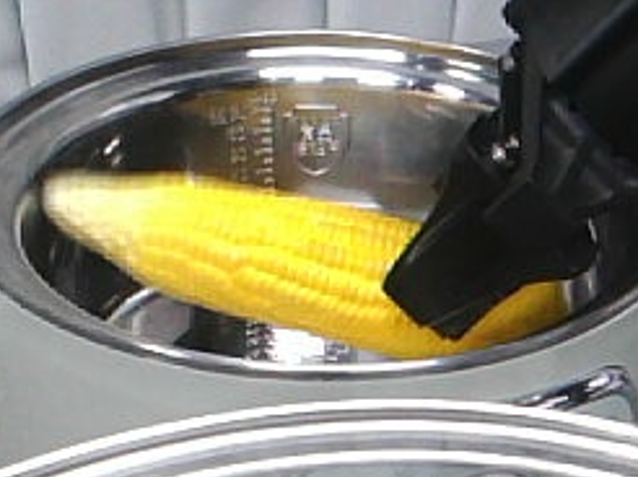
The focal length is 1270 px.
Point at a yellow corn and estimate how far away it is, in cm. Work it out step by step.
Location: (258, 255)
Endpoints: (285, 328), (316, 199)
Apparent size = √((316 − 285)² + (328 − 199)²) = 133 px
True size ≈ 4.5 cm
Distance from the camera = focal length × true size ÷ apparent size = 1270 × 4.5 ÷ 133 = 43.0 cm
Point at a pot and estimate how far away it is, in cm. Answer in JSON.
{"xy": [27, 330], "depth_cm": 34.8}
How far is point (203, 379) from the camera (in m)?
0.33
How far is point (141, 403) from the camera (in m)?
0.34
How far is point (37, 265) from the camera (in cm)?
41.3
